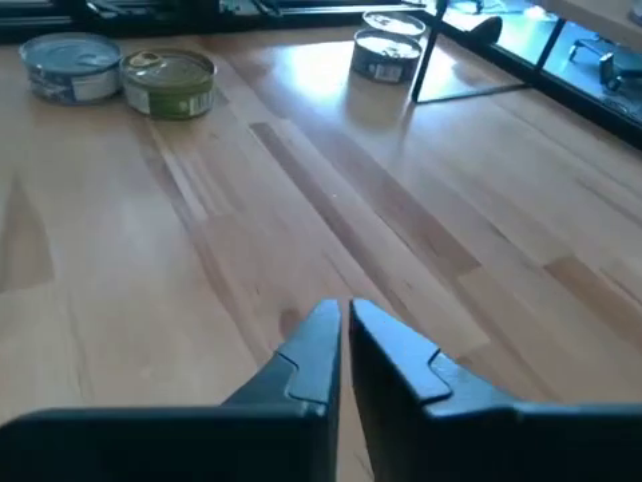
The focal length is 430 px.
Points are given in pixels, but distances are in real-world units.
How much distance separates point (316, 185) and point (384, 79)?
0.234 m

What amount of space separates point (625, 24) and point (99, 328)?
395 mm

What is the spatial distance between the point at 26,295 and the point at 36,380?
0.190ft

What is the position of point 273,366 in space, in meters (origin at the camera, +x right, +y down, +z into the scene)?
(-0.008, 0.020, 0.069)

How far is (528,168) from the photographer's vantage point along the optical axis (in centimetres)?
43.2

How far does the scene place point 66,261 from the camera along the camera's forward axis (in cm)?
26.3

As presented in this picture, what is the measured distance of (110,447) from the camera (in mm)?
34

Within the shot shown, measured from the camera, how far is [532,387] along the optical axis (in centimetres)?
25.2

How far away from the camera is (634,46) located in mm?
304

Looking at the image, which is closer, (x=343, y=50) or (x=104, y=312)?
(x=104, y=312)

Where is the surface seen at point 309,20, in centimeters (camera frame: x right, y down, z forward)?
(-1.6, -31.5, 62.1)

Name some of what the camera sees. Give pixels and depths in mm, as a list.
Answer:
- silver can (70, 67): 373 mm

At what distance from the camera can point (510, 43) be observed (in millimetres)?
636

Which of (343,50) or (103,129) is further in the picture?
(343,50)

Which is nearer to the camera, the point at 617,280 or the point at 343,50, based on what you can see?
the point at 617,280

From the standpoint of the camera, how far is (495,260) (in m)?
0.326

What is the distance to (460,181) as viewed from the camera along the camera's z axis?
1.298ft

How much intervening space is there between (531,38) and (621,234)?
1.371 ft
